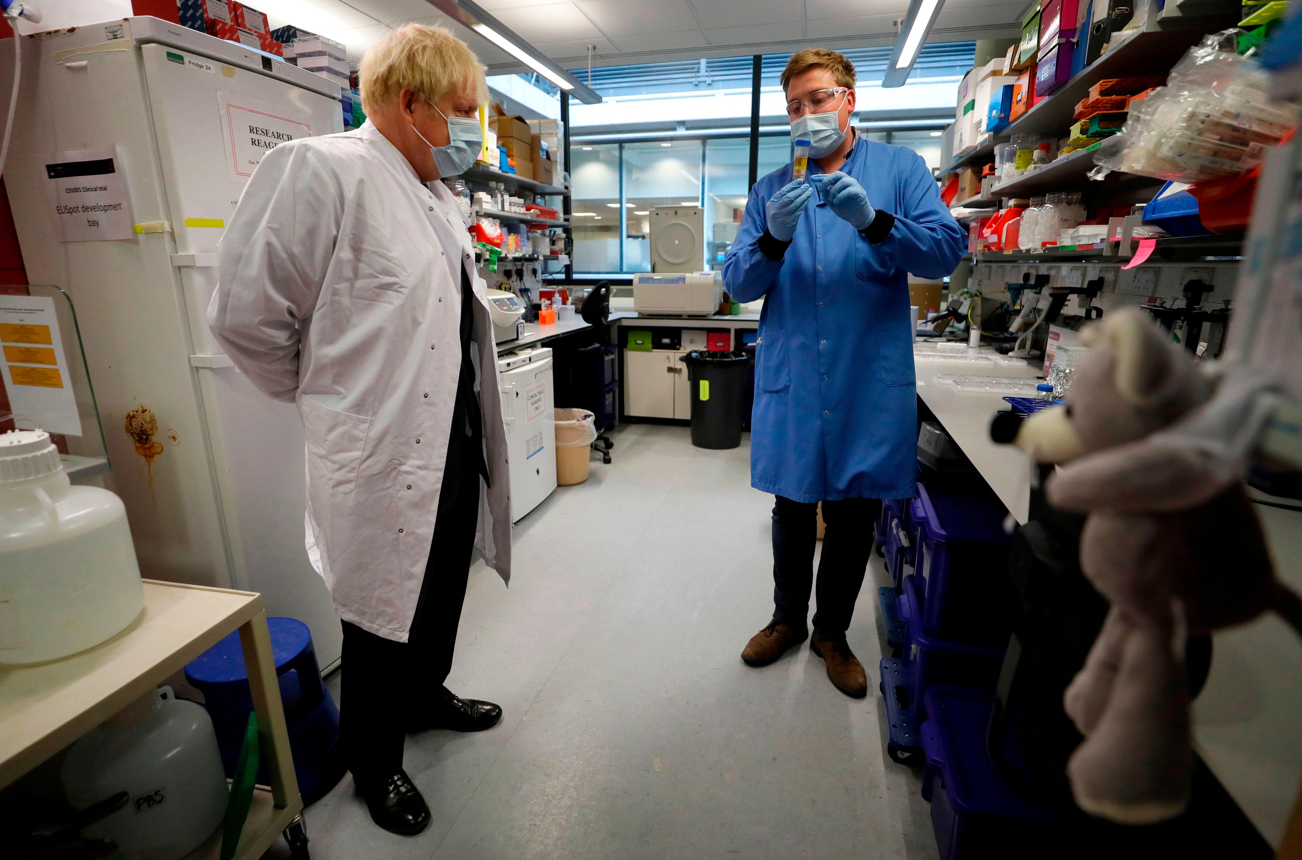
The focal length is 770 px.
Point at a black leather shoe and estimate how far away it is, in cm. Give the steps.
Location: (461, 714)
Endpoints: (418, 720), (500, 713)
Size in pixels = sqrt((500 - 418)**2 + (720 - 713)**2) = 82 px
Physical size ~ 21.6 cm
Depth = focal length * physical size / size in pixels = 770 * 21.6 / 82 = 202.8 cm
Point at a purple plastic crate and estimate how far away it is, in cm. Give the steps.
Location: (964, 565)
Endpoints: (951, 484), (975, 644)
Size in pixels = sqrt((975 - 951)**2 + (644 - 484)**2) = 162 px
Physical size ~ 37.6 cm
Depth = focal length * physical size / size in pixels = 770 * 37.6 / 162 = 178.7 cm
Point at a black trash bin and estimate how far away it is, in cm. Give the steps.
Location: (716, 397)
Endpoints: (716, 353), (716, 448)
Size in pixels = 448 - 353 = 95 px
Physical size ~ 54.3 cm
Depth = focal length * physical size / size in pixels = 770 * 54.3 / 95 = 440.1 cm
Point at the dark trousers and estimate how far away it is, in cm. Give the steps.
Location: (413, 660)
Endpoints: (353, 777), (478, 478)
Size in pixels = sqrt((478 - 353)**2 + (777 - 478)**2) = 324 px
Physical size ~ 72.4 cm
Depth = focal length * physical size / size in pixels = 770 * 72.4 / 324 = 172.1 cm
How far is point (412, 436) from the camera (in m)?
1.524
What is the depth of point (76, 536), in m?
1.225
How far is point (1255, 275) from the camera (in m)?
0.530
